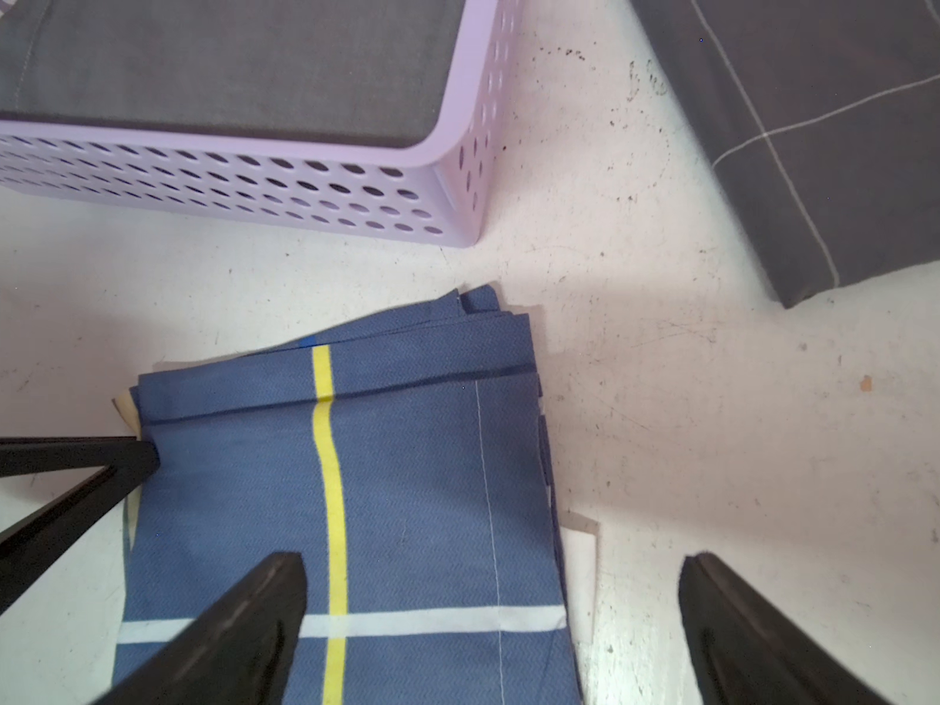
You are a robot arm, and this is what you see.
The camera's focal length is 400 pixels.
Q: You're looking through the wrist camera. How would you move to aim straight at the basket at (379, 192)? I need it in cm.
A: 5.1 cm to the left / 7.1 cm up.
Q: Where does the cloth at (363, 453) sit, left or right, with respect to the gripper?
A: Left.
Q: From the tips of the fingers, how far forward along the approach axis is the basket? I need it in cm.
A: 10.5 cm.
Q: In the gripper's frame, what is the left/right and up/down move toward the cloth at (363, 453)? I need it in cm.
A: 6.8 cm to the left / 3.7 cm down.
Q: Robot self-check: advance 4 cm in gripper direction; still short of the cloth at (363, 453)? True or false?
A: True.
